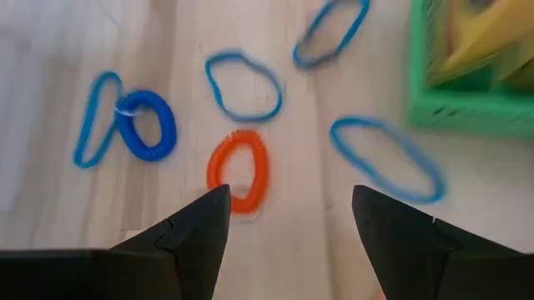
Q: How far must I push the gripper forward so the fingertips line up with the green basket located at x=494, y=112?
A: ~1 inch
Q: Do we move right or left to line up with the green basket?
A: right
